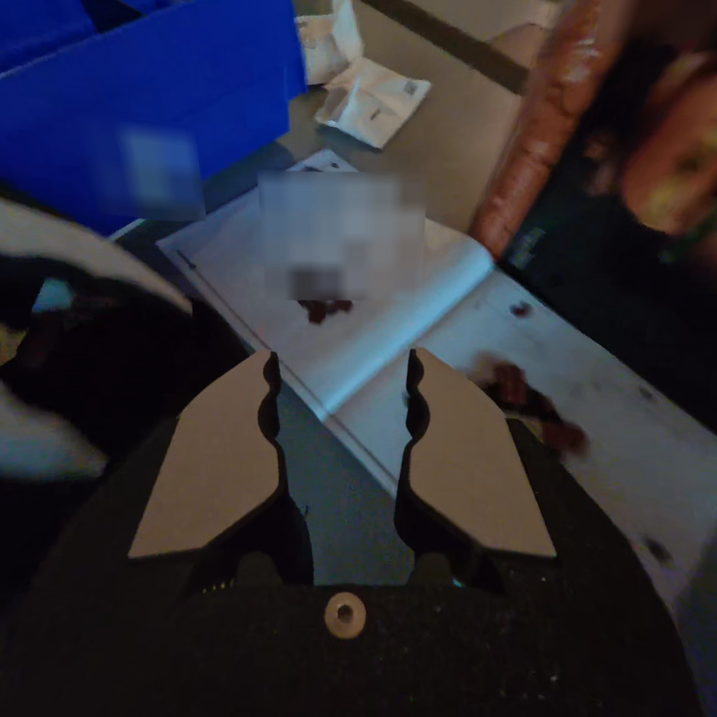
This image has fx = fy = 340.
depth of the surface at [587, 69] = 172 mm
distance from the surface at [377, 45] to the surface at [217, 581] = 541 mm
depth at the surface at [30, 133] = 192 mm
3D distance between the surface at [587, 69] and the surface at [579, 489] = 198 mm
